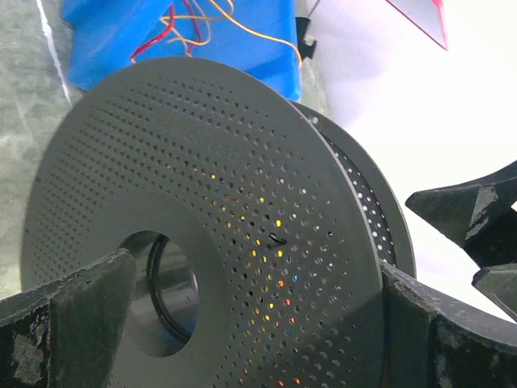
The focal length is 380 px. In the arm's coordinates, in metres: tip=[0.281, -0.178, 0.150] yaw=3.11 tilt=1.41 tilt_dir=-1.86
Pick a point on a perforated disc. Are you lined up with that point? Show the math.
Perforated disc: pixel (187, 160)
Spot straight below the gripper: (40, 290)
Gap right in the image ≈ -0.035 m, ignoring height (the point only appears right of the landing spot because of the viewpoint)
Gap up in the image ≈ 0.026 m
Image right, in the arm's axes = (cos(yaw), sin(yaw)) = (cos(3.11), sin(3.11)) = (-1.000, 0.032)
Image up, in the arm's axes = (-sin(yaw), cos(yaw)) = (-0.032, -1.000)
Move = gap right × image right + gap up × image up = -0.035 × (-1.000, 0.032) + 0.026 × (-0.032, -1.000) = (0.034, -0.027) m
Target = tip + move = (0.281, -0.178) + (0.034, -0.027) = (0.315, -0.205) m
Length of the move = √(0.034² + (-0.027)²) = 0.043 m
Lined up (within 0.02 m)? 0.043 ≥ 0.02, so no
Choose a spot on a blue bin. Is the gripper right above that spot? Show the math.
Blue bin: pixel (114, 24)
Spot straight below the gripper: (40, 290)
Gap right in the image ≈ -0.027 m, ignoring height (the point only appears right of the landing spot because of the viewpoint)
Gap up in the image ≈ 0.146 m
Image right, in the arm's axes = (cos(yaw), sin(yaw)) = (cos(3.11), sin(3.11)) = (-1.000, 0.032)
Image up, in the arm's axes = (-sin(yaw), cos(yaw)) = (-0.032, -1.000)
Move = gap right × image right + gap up × image up = -0.027 × (-1.000, 0.032) + 0.146 × (-0.032, -1.000) = (0.022, -0.147) m
Target = tip + move = (0.281, -0.178) + (0.022, -0.147) = (0.303, -0.325) m
Length of the move = √(0.022² + (-0.147)²) = 0.149 m
Lined up (within 0.02 m)? 0.149 ≥ 0.02, so no
